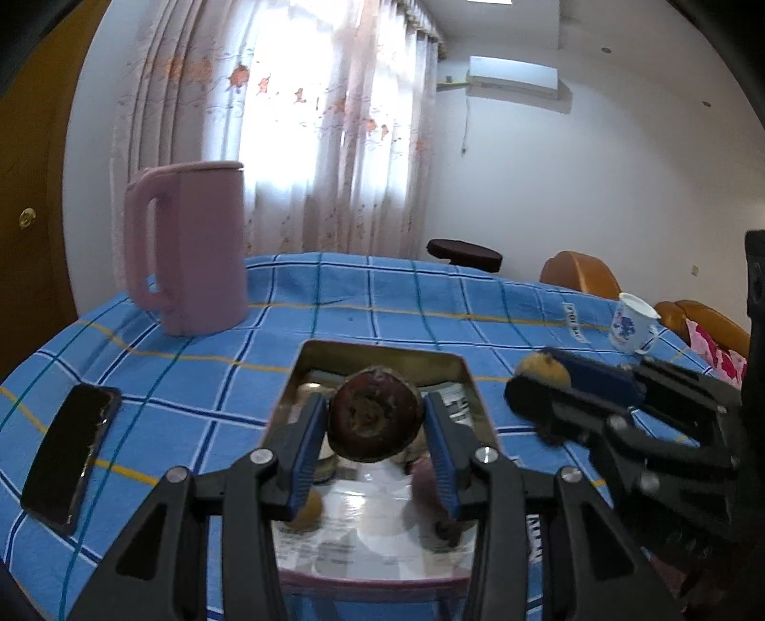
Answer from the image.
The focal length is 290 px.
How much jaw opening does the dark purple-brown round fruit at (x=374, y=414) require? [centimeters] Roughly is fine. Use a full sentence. The width across the dark purple-brown round fruit at (x=374, y=414) works out to 4 centimeters.
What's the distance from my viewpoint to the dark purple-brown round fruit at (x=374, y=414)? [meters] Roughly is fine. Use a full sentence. The camera sees the dark purple-brown round fruit at (x=374, y=414) at a depth of 0.11 meters.
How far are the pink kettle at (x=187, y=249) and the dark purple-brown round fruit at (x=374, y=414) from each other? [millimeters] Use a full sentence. As the crow flies, the pink kettle at (x=187, y=249) to the dark purple-brown round fruit at (x=374, y=414) is 297 millimeters.
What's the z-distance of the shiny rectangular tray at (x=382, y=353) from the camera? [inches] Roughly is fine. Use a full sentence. Relative to the camera, the shiny rectangular tray at (x=382, y=353) sits at a depth of 10 inches.
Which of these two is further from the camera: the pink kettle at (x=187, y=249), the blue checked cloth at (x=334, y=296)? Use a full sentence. Of the pink kettle at (x=187, y=249) and the blue checked cloth at (x=334, y=296), the one farther from the camera is the blue checked cloth.
